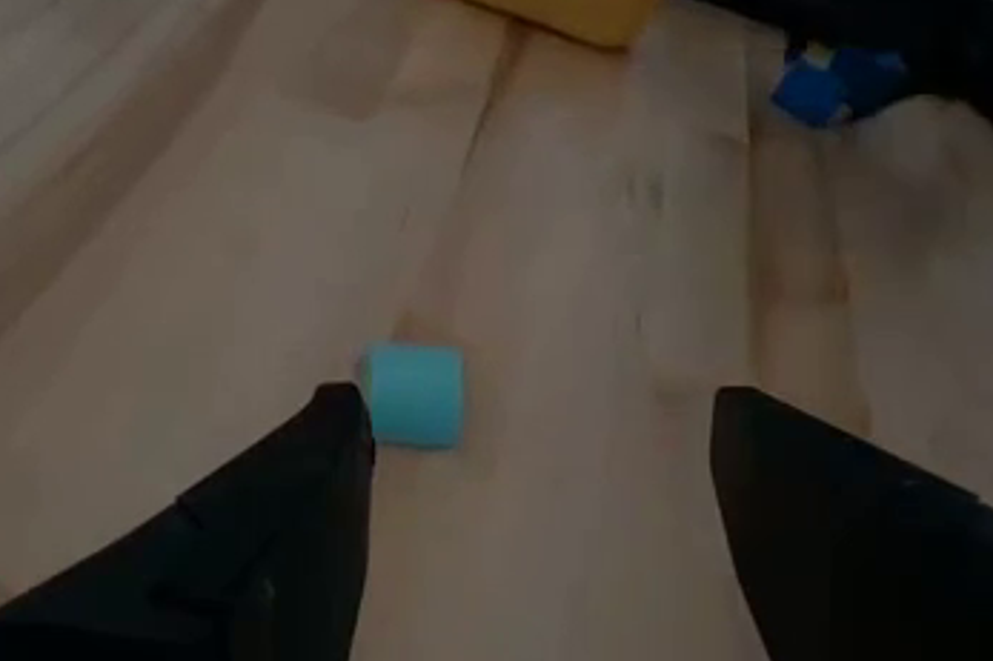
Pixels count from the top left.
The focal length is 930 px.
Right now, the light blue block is 18.2 cm from the gripper tips.
